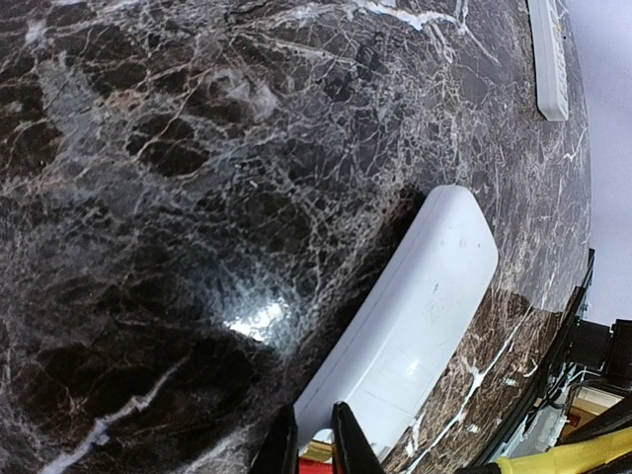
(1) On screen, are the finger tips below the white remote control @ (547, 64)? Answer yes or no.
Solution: yes
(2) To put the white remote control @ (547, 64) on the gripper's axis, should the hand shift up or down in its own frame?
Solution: up
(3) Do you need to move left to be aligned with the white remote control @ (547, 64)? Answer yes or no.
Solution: no
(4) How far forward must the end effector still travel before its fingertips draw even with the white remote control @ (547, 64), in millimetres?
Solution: 172 millimetres
